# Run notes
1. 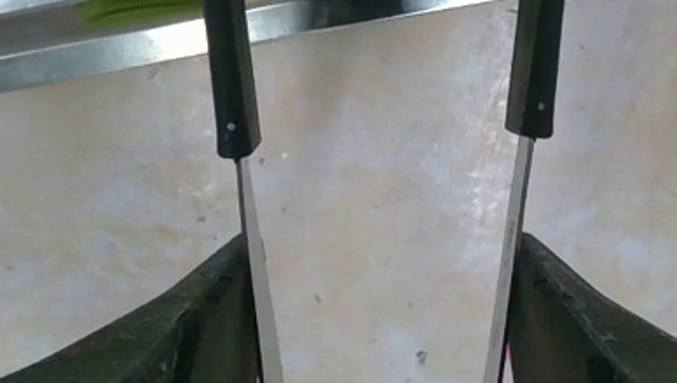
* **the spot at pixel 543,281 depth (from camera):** 12 centimeters
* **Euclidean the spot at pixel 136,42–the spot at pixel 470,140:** 10 centimeters
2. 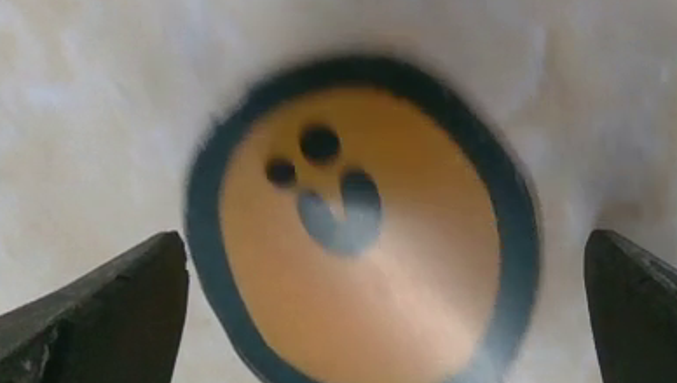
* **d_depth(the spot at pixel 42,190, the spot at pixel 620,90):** 7 centimeters
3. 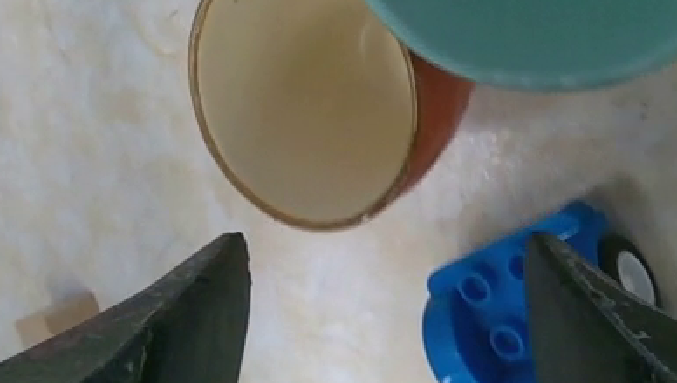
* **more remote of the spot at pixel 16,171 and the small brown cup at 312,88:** the spot at pixel 16,171
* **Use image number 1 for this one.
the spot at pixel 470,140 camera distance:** 23 centimeters
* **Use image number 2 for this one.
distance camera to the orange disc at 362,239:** 17 centimeters
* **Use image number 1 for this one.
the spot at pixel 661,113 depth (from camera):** 23 centimeters
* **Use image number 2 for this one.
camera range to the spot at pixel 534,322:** 16 centimeters
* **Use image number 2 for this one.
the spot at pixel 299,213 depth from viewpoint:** 17 centimeters
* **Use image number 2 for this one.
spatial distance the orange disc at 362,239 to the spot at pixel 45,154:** 9 centimeters
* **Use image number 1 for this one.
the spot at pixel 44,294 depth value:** 26 centimeters
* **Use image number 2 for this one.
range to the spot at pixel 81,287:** 12 centimeters
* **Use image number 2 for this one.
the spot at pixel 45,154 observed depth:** 20 centimeters
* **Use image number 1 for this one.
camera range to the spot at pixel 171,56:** 21 centimeters
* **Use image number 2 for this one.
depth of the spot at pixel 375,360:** 18 centimeters
